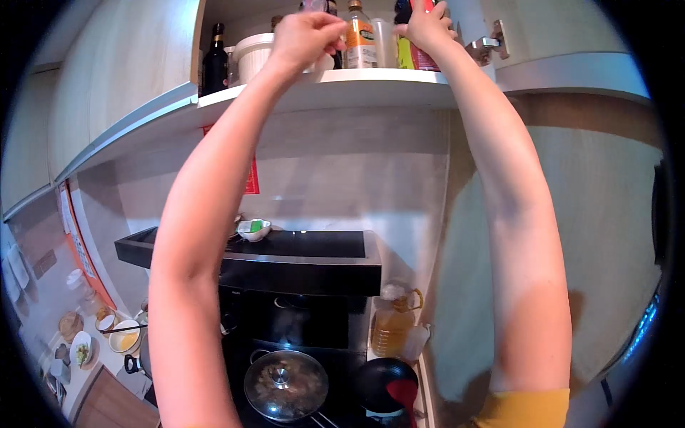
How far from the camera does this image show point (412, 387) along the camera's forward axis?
49.2 centimetres

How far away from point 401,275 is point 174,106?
0.71m

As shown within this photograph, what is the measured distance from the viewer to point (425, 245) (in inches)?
24.53

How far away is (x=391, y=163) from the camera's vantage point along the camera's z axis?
1.791 ft

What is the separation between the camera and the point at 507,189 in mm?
136

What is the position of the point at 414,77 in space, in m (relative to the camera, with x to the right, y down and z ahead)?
(0.097, -0.168, 0.215)

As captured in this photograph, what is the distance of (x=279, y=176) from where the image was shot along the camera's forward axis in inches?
23.26

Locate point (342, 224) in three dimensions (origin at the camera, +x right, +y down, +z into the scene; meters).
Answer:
(0.020, 0.026, 0.626)

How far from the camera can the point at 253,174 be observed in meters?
0.59

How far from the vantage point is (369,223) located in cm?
61.7

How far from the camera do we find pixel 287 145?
21.76 inches

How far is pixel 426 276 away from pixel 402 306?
0.14 metres

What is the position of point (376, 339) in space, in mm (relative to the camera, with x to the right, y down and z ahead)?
(146, 440, 674)

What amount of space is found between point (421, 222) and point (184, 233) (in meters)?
0.59

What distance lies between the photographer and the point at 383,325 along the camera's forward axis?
2.117 ft

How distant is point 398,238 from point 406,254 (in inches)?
2.44

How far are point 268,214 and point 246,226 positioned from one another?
3.51 inches
